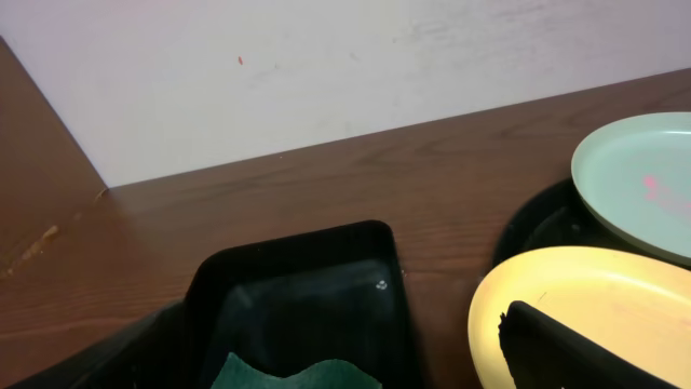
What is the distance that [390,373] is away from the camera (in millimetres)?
243

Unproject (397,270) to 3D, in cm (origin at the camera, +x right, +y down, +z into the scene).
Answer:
(4.2, 6.3, 29.4)

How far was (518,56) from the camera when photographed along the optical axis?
0.531 metres

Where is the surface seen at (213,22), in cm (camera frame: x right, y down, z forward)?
(-19.4, -24.9, 50.1)

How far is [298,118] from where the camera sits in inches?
22.94

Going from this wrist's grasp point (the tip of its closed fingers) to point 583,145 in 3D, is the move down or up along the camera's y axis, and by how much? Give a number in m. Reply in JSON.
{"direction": "up", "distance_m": 0.084}

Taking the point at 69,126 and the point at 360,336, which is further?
the point at 69,126

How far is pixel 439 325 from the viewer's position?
0.267 meters

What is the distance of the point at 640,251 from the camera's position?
27.0cm

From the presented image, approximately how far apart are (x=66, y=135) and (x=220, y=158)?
26.6 centimetres

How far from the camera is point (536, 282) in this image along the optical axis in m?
0.246

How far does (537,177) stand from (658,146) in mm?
110

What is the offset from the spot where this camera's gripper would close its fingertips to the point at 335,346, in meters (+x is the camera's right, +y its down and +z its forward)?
(-0.009, 0.083, 0.176)

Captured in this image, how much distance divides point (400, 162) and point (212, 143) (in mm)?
335

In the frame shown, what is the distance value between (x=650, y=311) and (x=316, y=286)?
0.250 meters

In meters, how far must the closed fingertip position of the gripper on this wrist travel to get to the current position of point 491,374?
0.140

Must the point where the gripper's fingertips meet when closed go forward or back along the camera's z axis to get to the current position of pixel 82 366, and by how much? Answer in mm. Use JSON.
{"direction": "back", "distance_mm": 36}

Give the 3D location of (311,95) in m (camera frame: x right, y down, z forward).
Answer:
(-0.058, -0.159, 0.561)

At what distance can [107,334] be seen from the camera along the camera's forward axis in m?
0.340

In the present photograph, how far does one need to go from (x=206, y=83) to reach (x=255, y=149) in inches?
5.14

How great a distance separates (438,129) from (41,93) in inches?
25.63

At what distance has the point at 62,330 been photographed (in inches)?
14.13

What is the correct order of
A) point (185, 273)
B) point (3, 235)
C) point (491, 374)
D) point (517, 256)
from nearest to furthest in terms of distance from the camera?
point (491, 374), point (517, 256), point (185, 273), point (3, 235)

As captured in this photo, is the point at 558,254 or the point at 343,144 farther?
the point at 343,144

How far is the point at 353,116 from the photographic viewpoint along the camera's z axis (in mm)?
581

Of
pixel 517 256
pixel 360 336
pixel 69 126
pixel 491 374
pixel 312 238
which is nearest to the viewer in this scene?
pixel 491 374

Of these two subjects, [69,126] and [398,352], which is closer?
[398,352]
